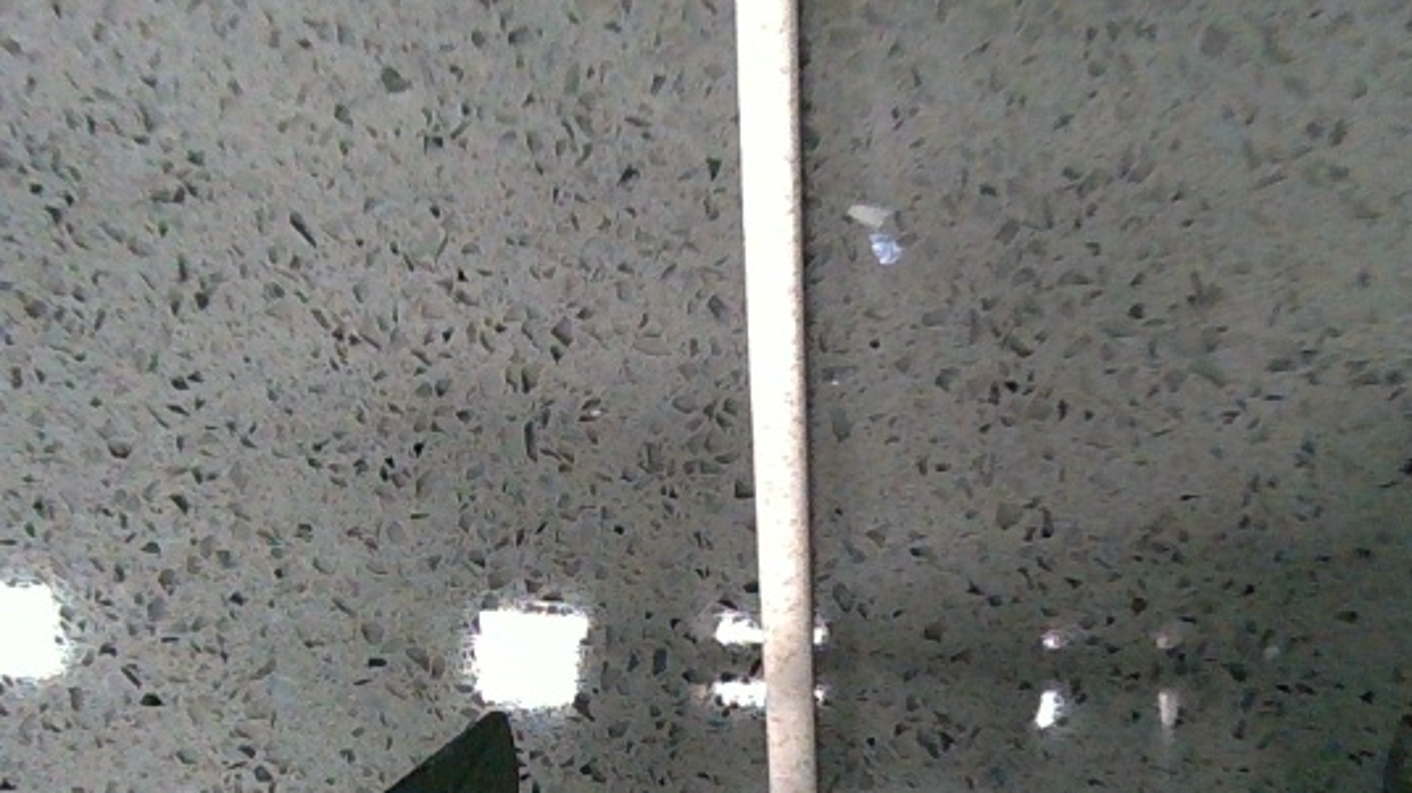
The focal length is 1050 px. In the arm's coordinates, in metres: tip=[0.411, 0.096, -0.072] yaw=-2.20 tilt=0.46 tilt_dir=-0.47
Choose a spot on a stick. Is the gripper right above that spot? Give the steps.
Stick: at (778, 496)
Spot straight below the gripper: (924, 680)
Gap right in the picture ≈ -0.017 m
Gap up in the picture ≈ 0.022 m
Picture right, in the arm's axes = (cos(yaw), sin(yaw)) = (cos(-2.20), sin(-2.20)) = (-0.589, -0.808)
Picture up, in the arm's axes = (-sin(yaw), cos(yaw)) = (0.808, -0.589)
Move = gap right × picture right + gap up × picture up = -0.017 × (-0.589, -0.808) + 0.022 × (0.808, -0.589) = (0.028, 0.001) m
Goal = tip + move = (0.411, 0.096) + (0.028, 0.001) = (0.439, 0.097) m
Distance to move = √(0.028² + 0.001²) = 0.028 m
Lined up (within 0.02 m)? 0.028 ≥ 0.02, so no
